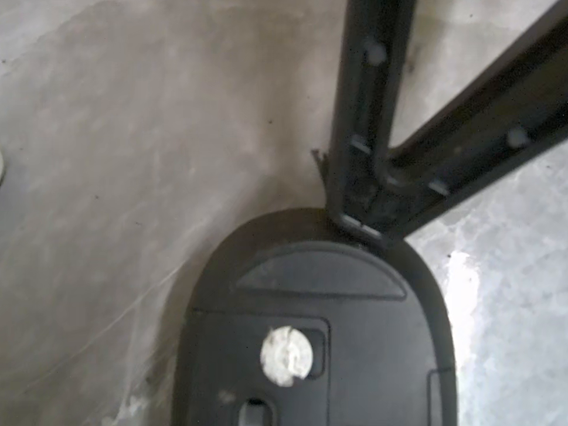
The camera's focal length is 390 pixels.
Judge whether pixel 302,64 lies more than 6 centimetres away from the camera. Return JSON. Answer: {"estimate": true}
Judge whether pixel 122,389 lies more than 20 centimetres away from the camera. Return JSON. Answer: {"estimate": false}
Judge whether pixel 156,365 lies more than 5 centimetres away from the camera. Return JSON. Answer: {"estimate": true}
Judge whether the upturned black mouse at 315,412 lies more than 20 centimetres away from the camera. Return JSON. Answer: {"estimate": false}
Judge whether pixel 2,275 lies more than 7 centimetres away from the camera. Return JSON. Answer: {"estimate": true}
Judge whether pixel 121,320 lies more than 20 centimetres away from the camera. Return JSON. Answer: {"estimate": false}
